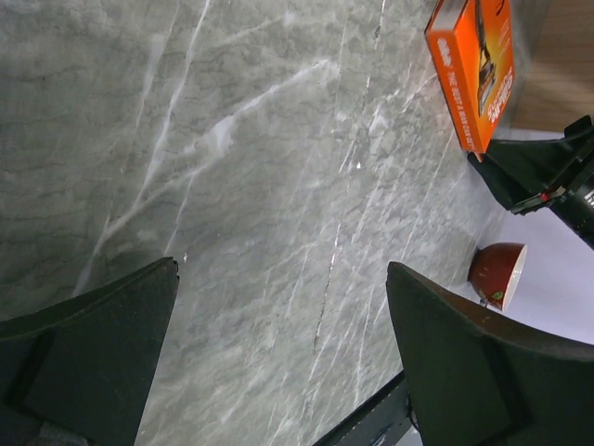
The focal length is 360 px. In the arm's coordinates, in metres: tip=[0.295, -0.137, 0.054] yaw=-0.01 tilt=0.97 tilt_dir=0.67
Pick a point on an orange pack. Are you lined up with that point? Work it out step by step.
Orange pack: pixel (469, 32)
Going straight down, the gripper lands at: (213, 240)
Gap right in the image ≈ 0.230 m
Gap up in the image ≈ 0.117 m
Image right, in the arm's axes = (cos(yaw), sin(yaw)) = (cos(-0.01), sin(-0.01)) = (1.000, -0.010)
Image up, in the arm's axes = (-sin(yaw), cos(yaw)) = (0.010, 1.000)
Move = gap right * image right + gap up * image up = 0.230 * (1.000, -0.010) + 0.117 * (0.010, 1.000) = (0.231, 0.115) m
New position = tip + move = (0.295, -0.137) + (0.231, 0.115) = (0.526, -0.022) m
Length of the move = sqrt(0.231^2 + 0.115^2) = 0.258 m
Lined up (within 0.02 m)? 0.258 >= 0.02, so no
